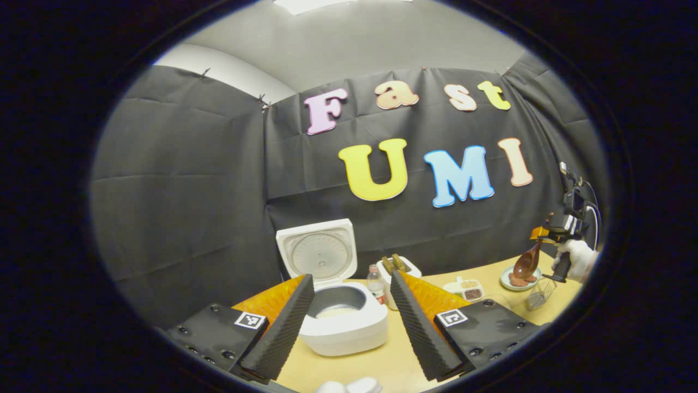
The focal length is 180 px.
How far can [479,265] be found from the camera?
2.287ft

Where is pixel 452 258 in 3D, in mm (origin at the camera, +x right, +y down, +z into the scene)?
(536, 351, 745)

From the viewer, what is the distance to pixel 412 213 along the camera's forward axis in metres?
0.801

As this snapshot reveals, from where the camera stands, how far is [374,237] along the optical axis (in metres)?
0.850

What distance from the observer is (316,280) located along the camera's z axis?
585 millimetres

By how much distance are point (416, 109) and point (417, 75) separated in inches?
12.44

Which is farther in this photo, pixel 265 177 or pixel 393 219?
pixel 265 177

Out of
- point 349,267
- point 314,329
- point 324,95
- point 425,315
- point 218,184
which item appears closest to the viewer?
point 425,315

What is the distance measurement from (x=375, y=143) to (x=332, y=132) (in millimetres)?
252

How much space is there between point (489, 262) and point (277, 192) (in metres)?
1.331

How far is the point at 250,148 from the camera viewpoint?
911mm

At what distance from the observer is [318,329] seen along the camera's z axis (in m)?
0.292

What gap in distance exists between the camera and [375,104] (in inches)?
32.96

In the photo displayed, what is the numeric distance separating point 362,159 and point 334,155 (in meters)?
0.158

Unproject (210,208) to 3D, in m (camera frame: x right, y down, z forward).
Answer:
(-0.652, 0.049, 0.621)

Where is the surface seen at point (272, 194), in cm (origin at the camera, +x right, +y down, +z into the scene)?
(-47.3, -3.4, 98.9)

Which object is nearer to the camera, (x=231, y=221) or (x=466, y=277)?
(x=466, y=277)

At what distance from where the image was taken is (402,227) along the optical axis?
0.816 meters

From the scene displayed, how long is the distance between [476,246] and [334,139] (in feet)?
3.314

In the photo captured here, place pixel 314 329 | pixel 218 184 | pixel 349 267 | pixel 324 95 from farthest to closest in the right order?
pixel 324 95 > pixel 218 184 > pixel 349 267 > pixel 314 329

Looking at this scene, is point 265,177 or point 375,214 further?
point 265,177

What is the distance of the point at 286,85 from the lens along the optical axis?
7.236 feet

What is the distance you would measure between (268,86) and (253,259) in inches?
99.04
